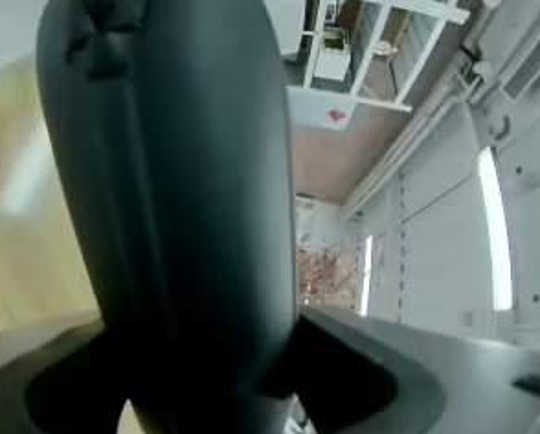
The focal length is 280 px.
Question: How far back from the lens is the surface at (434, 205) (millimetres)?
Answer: around 3254 mm

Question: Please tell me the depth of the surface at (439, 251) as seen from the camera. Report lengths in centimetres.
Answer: around 300.8 cm

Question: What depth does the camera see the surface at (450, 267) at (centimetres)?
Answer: around 276.6 cm

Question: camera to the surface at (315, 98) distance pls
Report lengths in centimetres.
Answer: around 239.1 cm

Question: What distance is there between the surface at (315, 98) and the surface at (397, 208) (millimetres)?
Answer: around 2433 mm

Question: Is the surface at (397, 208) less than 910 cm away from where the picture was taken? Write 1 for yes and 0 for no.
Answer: 1

